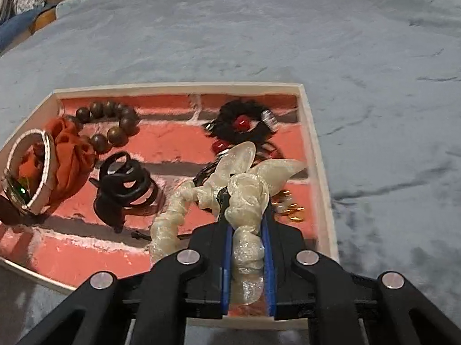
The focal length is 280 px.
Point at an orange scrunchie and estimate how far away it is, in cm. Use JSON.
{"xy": [76, 154], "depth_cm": 23.1}
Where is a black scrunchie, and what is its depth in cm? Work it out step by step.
Position in the image: (221, 128)
Edge pixels: (210, 121), (277, 123)
Span in pixels = sqrt((277 - 210)**2 + (123 - 121)**2) = 67 px
Real span ~ 6.9 cm
Depth = focal length * real span / span in pixels = 280 * 6.9 / 67 = 28.8 cm
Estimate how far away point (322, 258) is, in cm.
7.9
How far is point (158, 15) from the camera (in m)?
0.683
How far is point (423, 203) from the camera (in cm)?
20.2
